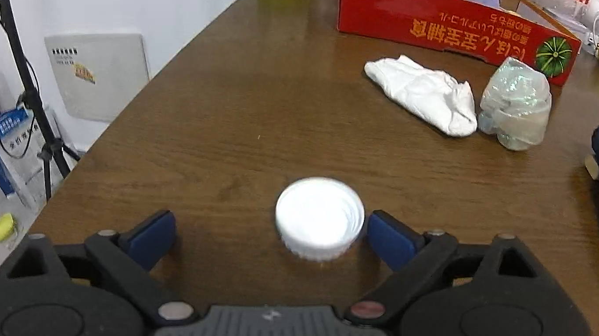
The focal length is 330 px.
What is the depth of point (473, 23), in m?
0.309
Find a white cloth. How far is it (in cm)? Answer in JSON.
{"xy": [421, 93], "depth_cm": 24.2}
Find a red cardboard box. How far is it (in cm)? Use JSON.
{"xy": [450, 27], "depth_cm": 32.3}
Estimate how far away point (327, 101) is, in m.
0.253
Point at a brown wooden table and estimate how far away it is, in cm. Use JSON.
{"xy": [231, 89], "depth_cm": 26.7}
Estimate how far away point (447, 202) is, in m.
0.170
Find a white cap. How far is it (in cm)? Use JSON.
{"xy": [319, 218], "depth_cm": 14.3}
